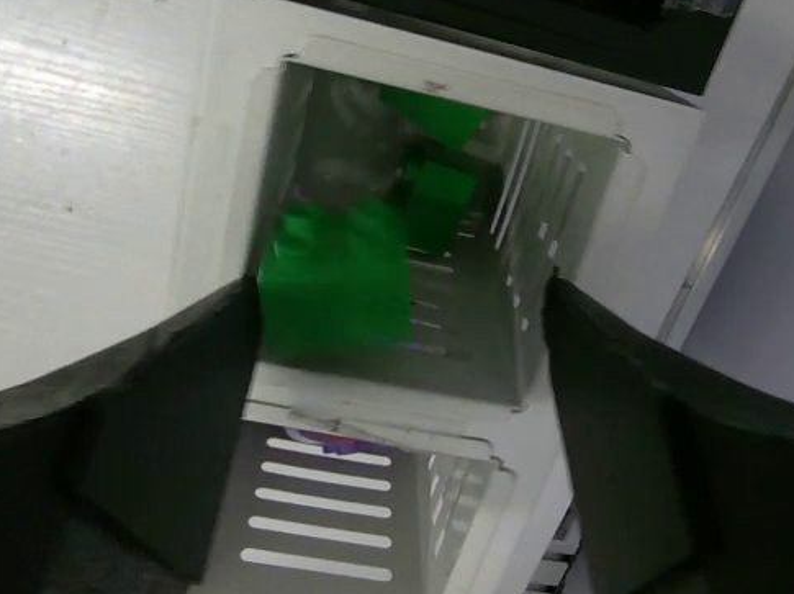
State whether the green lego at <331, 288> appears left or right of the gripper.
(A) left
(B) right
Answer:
A
